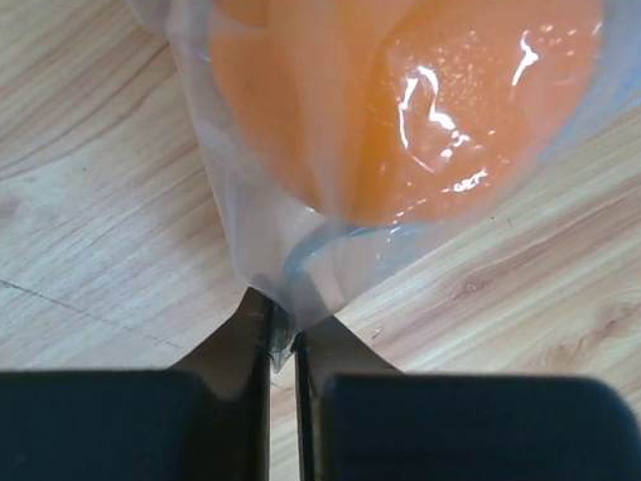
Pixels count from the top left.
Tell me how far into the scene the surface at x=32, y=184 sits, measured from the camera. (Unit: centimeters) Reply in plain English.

The surface at x=32, y=184 is at a depth of 13.5 centimeters.

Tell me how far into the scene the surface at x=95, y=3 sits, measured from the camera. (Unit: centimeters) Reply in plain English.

The surface at x=95, y=3 is at a depth of 12.1 centimeters.

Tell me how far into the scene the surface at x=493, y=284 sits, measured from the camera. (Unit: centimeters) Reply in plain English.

The surface at x=493, y=284 is at a depth of 18.8 centimeters.

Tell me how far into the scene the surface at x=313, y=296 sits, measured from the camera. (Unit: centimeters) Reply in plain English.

The surface at x=313, y=296 is at a depth of 12.6 centimeters.

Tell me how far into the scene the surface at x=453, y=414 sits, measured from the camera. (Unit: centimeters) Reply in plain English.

The surface at x=453, y=414 is at a depth of 3.4 centimeters.

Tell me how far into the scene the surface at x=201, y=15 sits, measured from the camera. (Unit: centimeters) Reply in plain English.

The surface at x=201, y=15 is at a depth of 12.7 centimeters.

